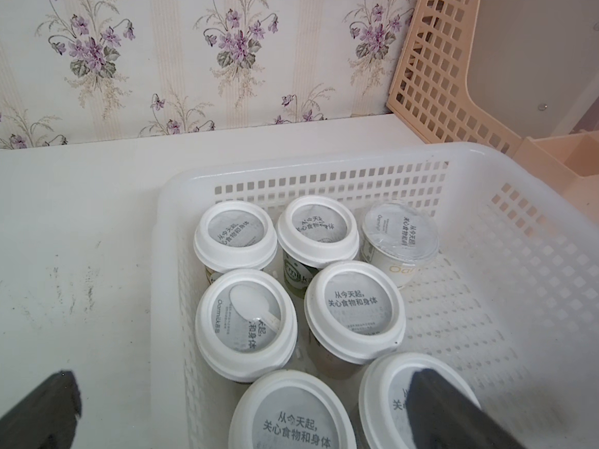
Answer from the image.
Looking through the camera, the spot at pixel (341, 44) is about 56.0cm away.
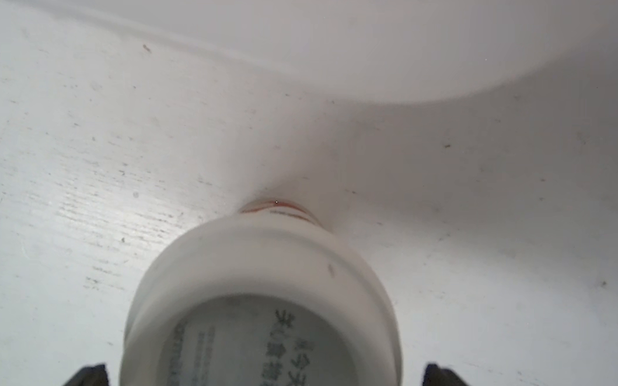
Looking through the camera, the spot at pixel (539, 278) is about 17.4cm away.
